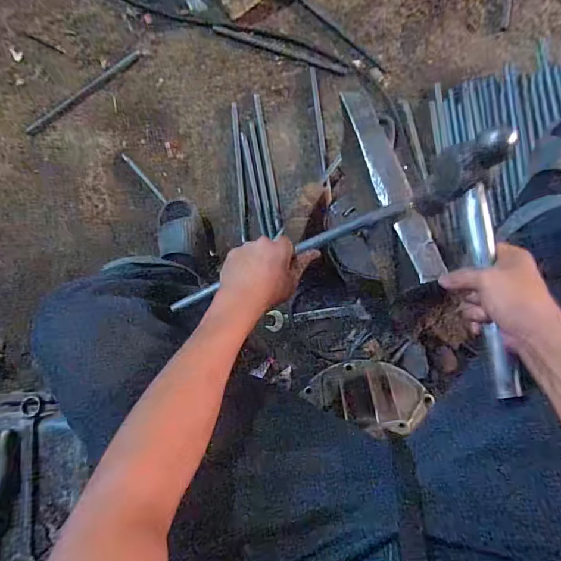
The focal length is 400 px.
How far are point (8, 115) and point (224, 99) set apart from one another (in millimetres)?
537

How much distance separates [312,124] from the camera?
0.938 meters

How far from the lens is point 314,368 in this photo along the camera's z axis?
874mm

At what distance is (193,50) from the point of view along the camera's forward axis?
98.2 centimetres

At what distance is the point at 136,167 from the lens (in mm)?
958

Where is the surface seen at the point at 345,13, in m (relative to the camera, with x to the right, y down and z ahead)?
(0.156, -0.643, 0.973)

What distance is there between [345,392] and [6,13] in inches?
48.47

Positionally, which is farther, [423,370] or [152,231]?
[152,231]

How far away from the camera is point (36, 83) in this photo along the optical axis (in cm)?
99.9

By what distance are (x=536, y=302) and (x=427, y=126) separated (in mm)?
670

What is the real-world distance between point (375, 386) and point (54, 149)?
2.994ft

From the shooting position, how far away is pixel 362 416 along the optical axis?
0.710 m

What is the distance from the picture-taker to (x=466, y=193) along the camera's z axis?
412mm

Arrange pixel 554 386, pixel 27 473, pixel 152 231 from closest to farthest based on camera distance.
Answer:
pixel 554 386 → pixel 27 473 → pixel 152 231

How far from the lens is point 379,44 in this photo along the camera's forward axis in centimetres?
96.0

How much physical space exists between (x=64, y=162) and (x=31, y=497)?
738mm

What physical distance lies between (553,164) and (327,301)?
0.515m

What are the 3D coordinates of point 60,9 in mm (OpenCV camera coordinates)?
(-556, -684, 1019)

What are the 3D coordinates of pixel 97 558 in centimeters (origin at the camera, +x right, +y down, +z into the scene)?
(-11.1, 16.8, 24.4)

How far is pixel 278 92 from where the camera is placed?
956mm

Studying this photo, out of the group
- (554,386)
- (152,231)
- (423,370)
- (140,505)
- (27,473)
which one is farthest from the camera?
(152,231)

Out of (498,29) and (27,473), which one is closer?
(27,473)

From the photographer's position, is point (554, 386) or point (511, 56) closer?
point (554, 386)
